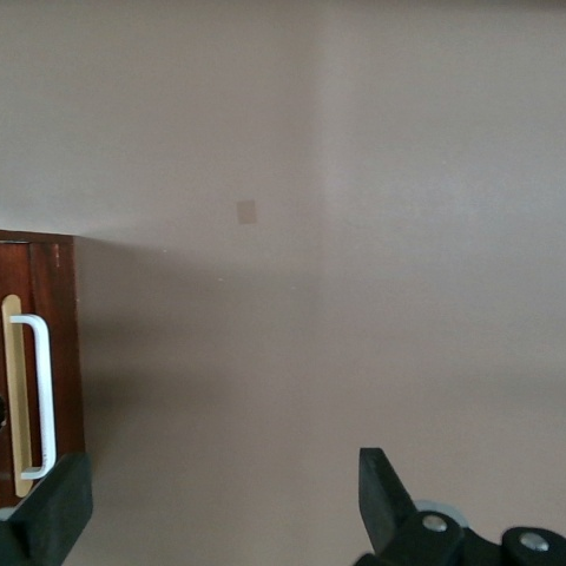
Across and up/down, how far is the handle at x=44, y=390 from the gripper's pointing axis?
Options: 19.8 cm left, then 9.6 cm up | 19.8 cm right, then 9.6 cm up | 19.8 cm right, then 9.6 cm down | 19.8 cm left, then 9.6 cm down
19.8 cm left, then 9.6 cm down
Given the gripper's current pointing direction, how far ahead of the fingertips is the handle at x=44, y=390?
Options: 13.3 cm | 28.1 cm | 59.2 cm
28.1 cm
